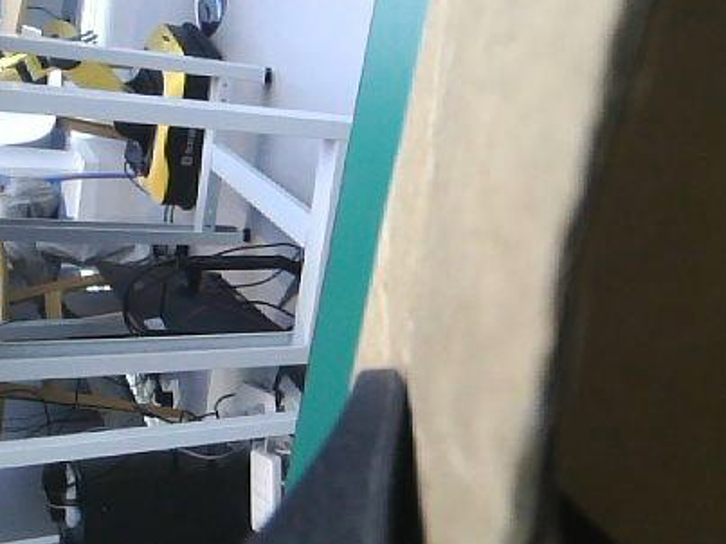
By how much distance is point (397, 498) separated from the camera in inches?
3.54

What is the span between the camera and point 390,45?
516 millimetres

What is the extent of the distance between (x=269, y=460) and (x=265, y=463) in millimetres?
25

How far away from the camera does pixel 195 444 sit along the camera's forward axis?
2240 mm

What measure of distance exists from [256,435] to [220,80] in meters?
1.57

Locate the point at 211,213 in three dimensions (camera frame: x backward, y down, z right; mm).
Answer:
(-3393, -224, -570)

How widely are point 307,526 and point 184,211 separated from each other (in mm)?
3684

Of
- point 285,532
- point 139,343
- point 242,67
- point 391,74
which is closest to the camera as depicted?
point 285,532

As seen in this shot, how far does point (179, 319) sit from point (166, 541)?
0.58 m

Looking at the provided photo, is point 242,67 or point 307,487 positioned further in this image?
point 242,67

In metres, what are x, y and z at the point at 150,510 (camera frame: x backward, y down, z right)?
(-2.445, 0.620, -0.552)

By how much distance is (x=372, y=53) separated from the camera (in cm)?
53.8

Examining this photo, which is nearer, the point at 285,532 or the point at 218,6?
the point at 285,532

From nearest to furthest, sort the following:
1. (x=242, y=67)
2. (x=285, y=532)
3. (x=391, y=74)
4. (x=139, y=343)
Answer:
1. (x=285, y=532)
2. (x=391, y=74)
3. (x=139, y=343)
4. (x=242, y=67)

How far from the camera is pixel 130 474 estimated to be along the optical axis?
2.40 meters

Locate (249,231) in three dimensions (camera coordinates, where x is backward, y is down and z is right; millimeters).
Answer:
(-3170, -145, -400)

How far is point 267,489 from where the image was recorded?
8.236ft

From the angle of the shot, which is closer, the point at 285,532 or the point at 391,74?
the point at 285,532

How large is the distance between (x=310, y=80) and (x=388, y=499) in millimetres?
2825

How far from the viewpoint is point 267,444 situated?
247.9cm

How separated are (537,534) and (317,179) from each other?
232.8 cm

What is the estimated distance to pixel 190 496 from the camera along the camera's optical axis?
2495 mm

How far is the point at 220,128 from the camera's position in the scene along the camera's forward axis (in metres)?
2.09
